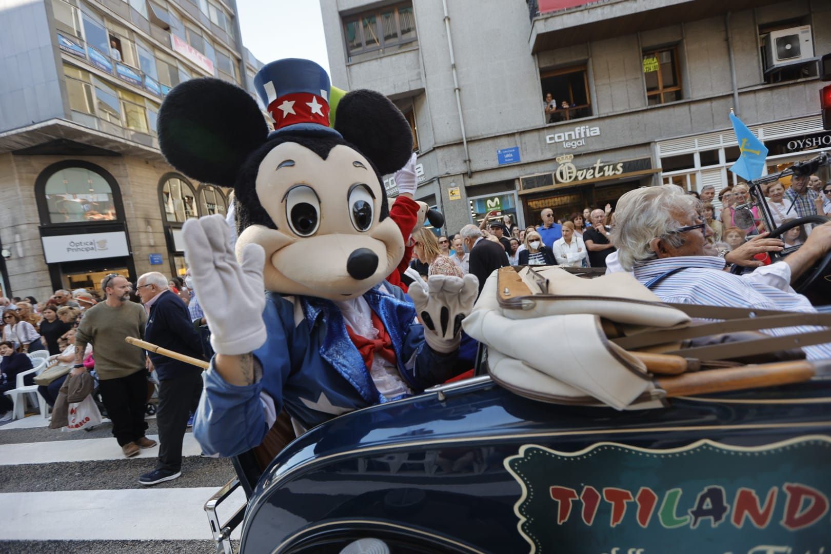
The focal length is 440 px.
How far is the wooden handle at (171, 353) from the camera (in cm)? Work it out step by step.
Opposite edges: (125, 338), (208, 367)
Real size ≈ 36.6 cm
Apparent size = sqrt((208 - 125)^2 + (367 - 338)^2) = 88 px
Depth = focal length * real size / apparent size = 440 * 36.6 / 88 = 183.0 cm
